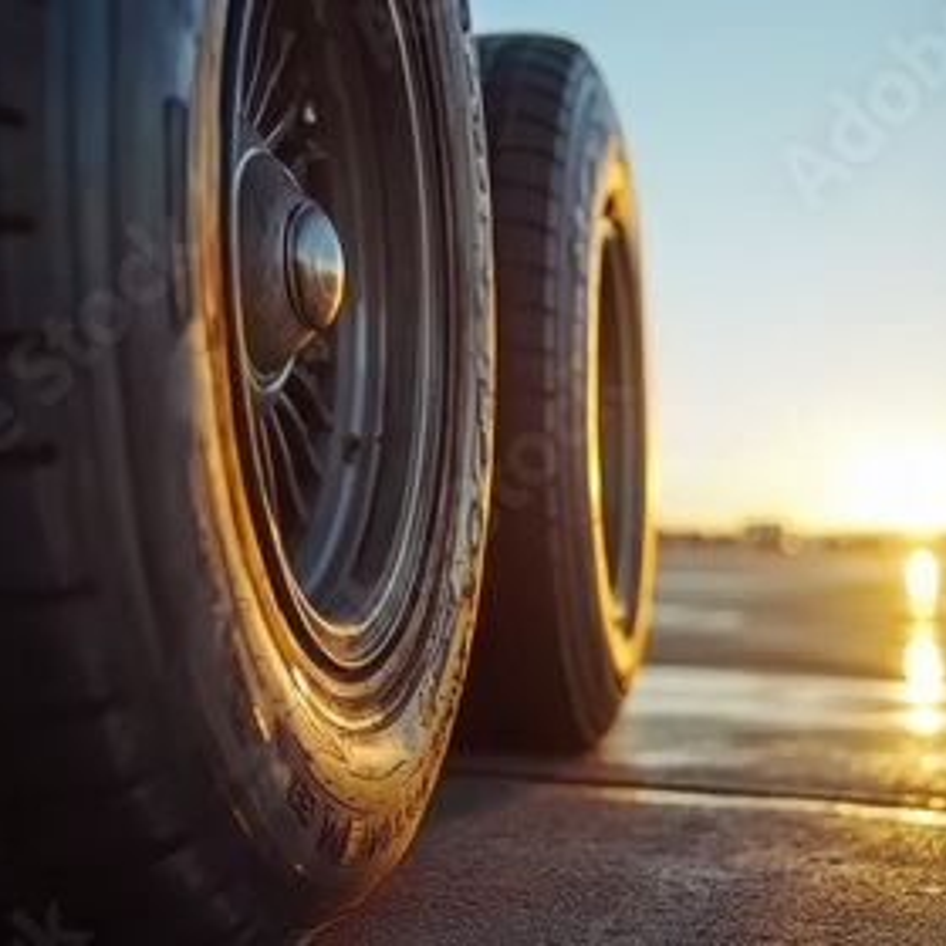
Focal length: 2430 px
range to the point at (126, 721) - 1.33 m.
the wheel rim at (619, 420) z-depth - 2.92 m.
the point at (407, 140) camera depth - 1.83 m.
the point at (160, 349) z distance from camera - 1.33 m.
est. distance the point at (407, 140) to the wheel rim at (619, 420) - 1.13 m.
